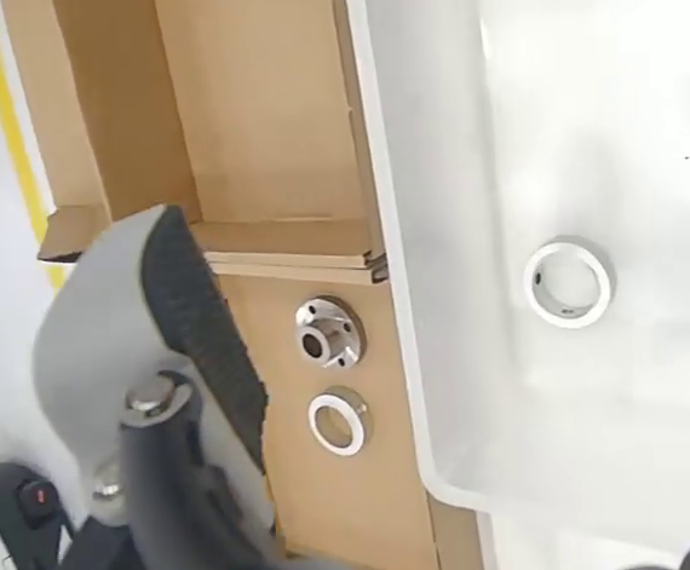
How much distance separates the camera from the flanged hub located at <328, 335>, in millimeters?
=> 408mm
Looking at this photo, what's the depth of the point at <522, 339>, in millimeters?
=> 336mm
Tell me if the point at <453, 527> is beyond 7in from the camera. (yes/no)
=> yes
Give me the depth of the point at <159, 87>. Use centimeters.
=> 44.1cm
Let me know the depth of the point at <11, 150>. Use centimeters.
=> 201.7cm
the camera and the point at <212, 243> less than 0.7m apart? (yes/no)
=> yes
